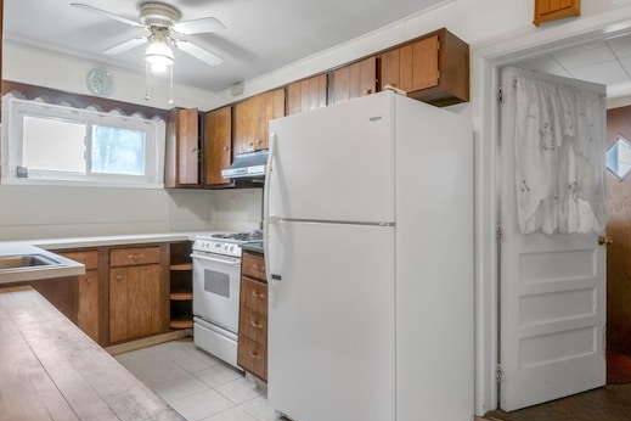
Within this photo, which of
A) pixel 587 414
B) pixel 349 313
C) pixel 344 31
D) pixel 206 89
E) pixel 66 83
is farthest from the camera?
pixel 206 89

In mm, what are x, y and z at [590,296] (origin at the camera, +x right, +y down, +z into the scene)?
(1771, 552, 2404)

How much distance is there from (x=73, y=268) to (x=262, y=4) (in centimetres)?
186

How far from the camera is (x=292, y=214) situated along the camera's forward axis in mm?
2038

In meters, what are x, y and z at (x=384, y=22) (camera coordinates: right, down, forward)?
(0.48, -1.28, 2.66)

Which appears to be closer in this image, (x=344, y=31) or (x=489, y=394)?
(x=489, y=394)

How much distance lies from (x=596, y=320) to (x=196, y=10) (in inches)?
128

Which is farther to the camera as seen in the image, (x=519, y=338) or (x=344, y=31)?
(x=344, y=31)

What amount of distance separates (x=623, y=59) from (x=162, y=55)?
3114 millimetres

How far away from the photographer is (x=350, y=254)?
1735mm

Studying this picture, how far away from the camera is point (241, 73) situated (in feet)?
12.3

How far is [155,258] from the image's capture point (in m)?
3.36

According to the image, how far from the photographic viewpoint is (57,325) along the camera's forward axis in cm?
114

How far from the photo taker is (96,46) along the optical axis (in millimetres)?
3195

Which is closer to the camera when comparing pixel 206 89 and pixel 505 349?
pixel 505 349

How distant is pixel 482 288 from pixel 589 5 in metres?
1.51

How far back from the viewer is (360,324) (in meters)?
1.68

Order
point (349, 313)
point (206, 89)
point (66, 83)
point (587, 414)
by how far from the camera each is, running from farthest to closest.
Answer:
point (206, 89)
point (66, 83)
point (587, 414)
point (349, 313)

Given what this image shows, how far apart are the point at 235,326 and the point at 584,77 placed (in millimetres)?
3292

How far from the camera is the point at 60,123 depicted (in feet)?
11.6

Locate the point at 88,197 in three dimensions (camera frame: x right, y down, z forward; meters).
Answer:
(-2.03, -0.11, 3.56)

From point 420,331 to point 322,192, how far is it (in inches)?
30.7

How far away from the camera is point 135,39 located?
8.25ft
